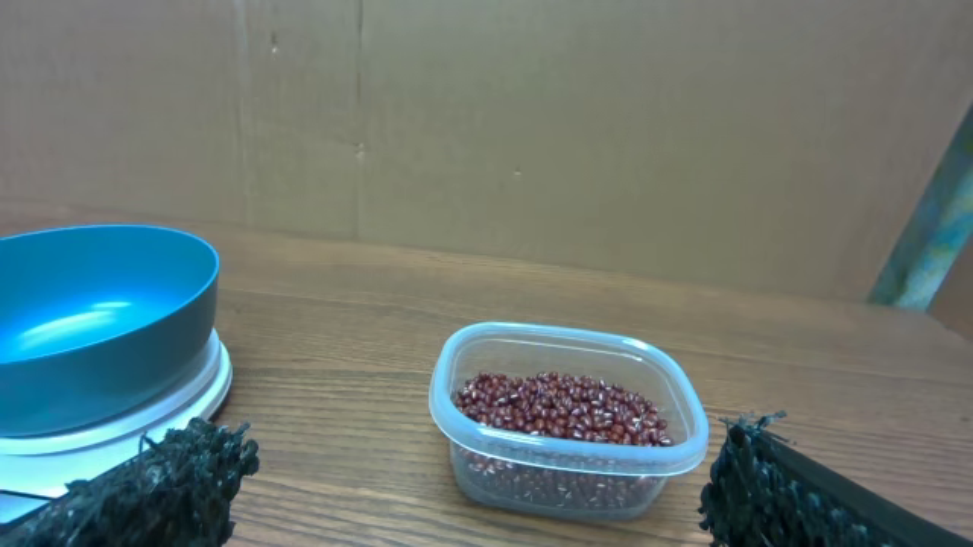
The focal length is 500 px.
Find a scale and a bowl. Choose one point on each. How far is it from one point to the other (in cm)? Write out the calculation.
Scale: at (46, 461), depth ≈ 26.2 cm
Bowl: at (555, 477), depth ≈ 25.9 cm
Offset in the image plane ≈ 27.2 cm
Depth offset = 26.2 - 25.9 = 0.3 cm
Distance = √(offset in the image plane² + depth offset²) = √(27.2² + 0.3²) = 27.2 cm
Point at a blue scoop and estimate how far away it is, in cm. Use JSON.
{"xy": [107, 286], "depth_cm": 35.7}
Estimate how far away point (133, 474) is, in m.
0.070
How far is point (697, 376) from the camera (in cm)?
43.5
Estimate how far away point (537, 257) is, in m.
0.625
